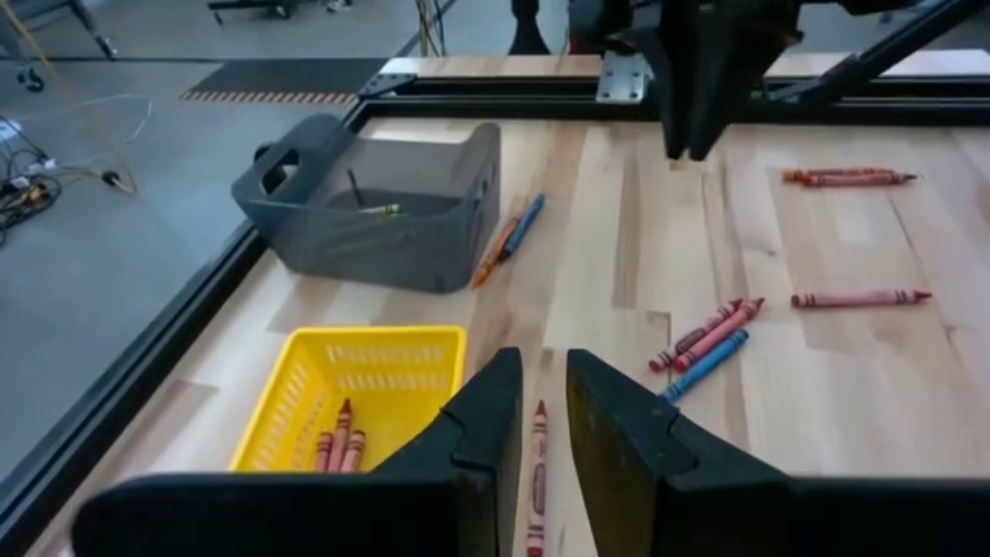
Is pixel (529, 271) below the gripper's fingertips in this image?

No.

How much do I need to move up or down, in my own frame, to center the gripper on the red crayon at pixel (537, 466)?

14.4 centimetres down.

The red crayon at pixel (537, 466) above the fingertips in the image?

No.

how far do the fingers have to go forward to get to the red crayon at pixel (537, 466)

14.1 centimetres.

